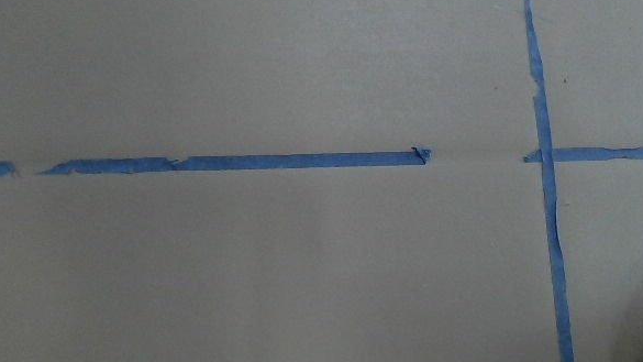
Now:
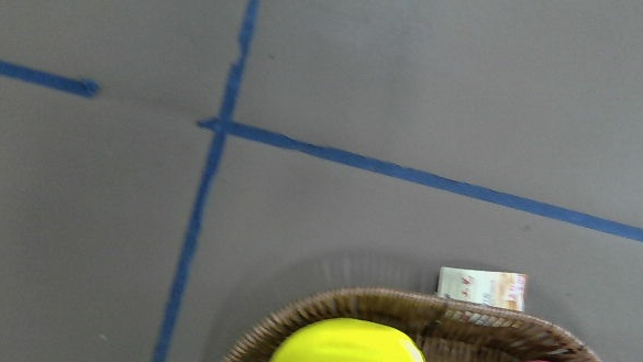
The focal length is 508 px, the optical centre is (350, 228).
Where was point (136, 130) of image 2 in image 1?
[475, 182]
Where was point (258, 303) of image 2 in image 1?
[640, 313]
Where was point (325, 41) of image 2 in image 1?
[604, 54]
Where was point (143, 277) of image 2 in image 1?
[528, 322]
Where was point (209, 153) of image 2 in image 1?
[544, 183]
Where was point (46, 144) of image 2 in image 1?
[402, 220]
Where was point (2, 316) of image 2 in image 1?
out of view
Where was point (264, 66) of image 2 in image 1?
[562, 91]
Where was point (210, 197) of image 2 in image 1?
[560, 224]
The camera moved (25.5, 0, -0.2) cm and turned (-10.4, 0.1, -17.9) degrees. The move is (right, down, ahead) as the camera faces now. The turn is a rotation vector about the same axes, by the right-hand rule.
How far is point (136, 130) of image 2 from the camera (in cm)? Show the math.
Same point in image 1: (475, 182)
Lens distortion: small
With the camera's turn undone = (475, 182) rotated by (10.4, -0.1, 17.9) degrees = (500, 130)
Shift in x = 500 - 136 = 364 px
Pixels from centre = 500 - 350 = 150 px
Depth = (focal length · move right - pixels from centre · move ahead) / shift = (508 · 25.5 - 150 · (-0.2)) / 364 = (12954 - (-30)) / 364 = 12984 / 364 = 35.7 cm
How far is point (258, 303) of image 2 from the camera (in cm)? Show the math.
Same point in image 1: (640, 313)
Lens distortion: small
With the camera's turn undone = (640, 313) rotated by (10.4, -0.1, 17.9) degrees = (606, 303)
Shift in x = 606 - 258 = 348 px
Pixels from centre = 606 - 350 = 256 px
Depth = (focal length · move right - pixels from centre · move ahead) / shift = (508 · 25.5 - 256 · (-0.2)) / 348 = (12954 - (-51.2)) / 348 = 13005.2 / 348 = 37.4 cm
